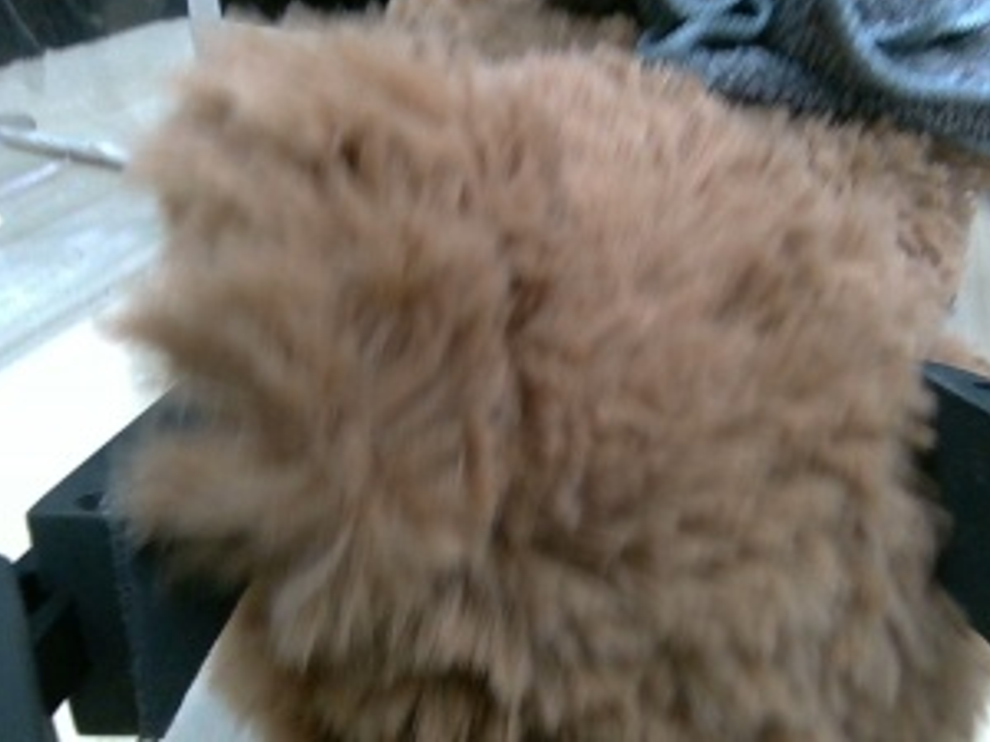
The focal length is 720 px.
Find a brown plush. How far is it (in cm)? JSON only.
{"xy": [536, 314], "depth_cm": 7.3}
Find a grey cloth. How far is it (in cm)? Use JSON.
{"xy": [866, 47], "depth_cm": 11.3}
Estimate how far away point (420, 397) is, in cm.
6.9
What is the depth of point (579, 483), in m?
0.070
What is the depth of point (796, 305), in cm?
8.3
